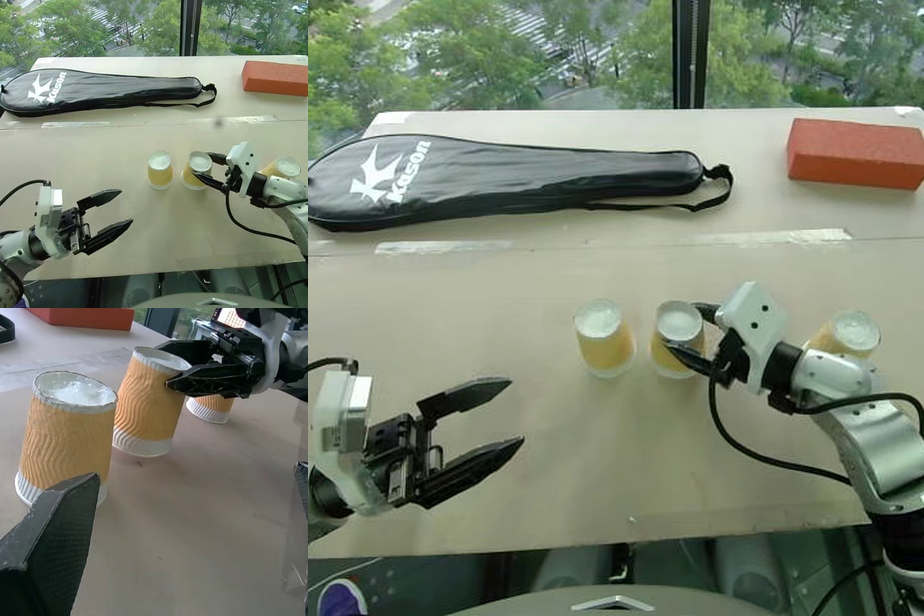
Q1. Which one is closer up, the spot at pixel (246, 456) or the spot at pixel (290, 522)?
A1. The spot at pixel (290, 522).

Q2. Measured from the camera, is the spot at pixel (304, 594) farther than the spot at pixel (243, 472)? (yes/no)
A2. No.

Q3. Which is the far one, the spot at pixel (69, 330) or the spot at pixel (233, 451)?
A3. The spot at pixel (69, 330).

